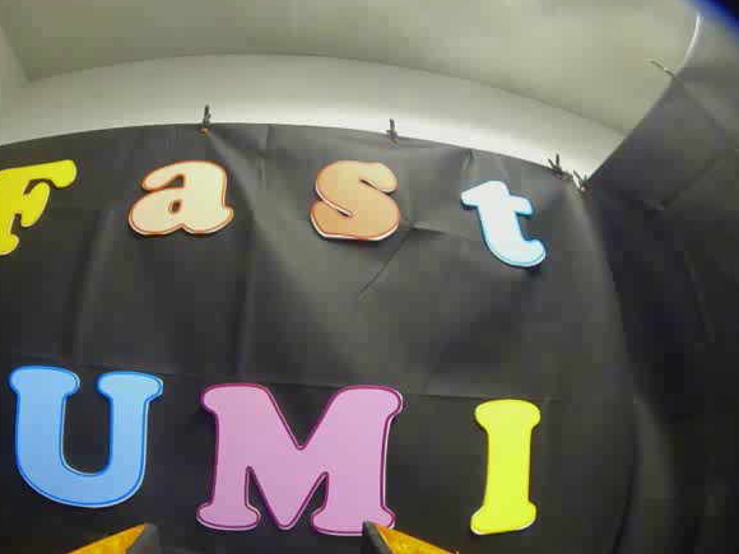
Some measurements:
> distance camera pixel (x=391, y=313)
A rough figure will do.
Approx. 799 millimetres.
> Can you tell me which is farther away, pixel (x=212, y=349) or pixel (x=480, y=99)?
Pixel (x=480, y=99).
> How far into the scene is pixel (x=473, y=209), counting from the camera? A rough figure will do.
Approx. 1034 millimetres.
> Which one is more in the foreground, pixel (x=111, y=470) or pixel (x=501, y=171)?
Pixel (x=111, y=470).
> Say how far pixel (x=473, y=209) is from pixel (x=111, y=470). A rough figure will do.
Approx. 1018 millimetres.
